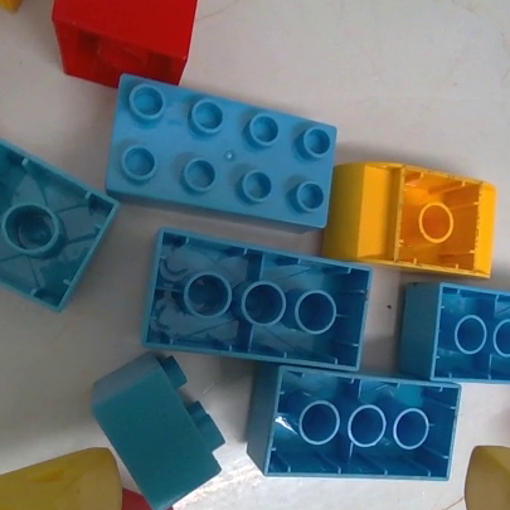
In this shot, the vertical image direction of the blue lego at column 27, row 227 with respect to the blue brick at column 464, row 334 is up.
Seen from the camera, the offset of the red lego at column 113, row 30 from the blue brick at column 464, row 334 is 10 centimeters to the left, 8 centimeters up and 5 centimeters back.
With the camera unmoved, the horizontal direction the blue lego at column 27, row 227 must move in to be centred is right.
